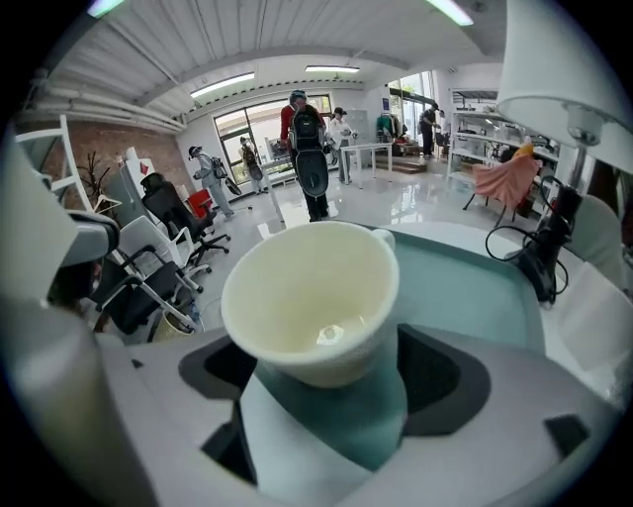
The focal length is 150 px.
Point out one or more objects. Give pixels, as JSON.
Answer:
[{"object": "little loop handle", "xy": [384, 238]}]

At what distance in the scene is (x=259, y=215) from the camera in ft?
8.006

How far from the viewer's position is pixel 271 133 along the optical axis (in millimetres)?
3341

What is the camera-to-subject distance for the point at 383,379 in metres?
0.088

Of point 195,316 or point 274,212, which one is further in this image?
point 274,212

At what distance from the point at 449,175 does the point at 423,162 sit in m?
1.085

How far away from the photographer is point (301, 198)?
2631 millimetres

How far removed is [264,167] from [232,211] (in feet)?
5.651

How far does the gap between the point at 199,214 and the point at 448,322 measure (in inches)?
145.16

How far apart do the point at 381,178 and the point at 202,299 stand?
11.293 feet

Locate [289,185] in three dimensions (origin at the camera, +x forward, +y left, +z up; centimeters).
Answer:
(362.3, 79.3, 172.8)

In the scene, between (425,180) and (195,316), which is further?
(425,180)

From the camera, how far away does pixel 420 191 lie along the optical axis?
2.020 metres

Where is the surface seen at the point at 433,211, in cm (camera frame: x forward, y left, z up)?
(153.6, -138.1, 50.4)

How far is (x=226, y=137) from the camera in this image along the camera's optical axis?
3.078m

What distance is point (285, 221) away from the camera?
6.565ft

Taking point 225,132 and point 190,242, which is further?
point 225,132

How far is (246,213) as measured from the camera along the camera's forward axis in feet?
8.812
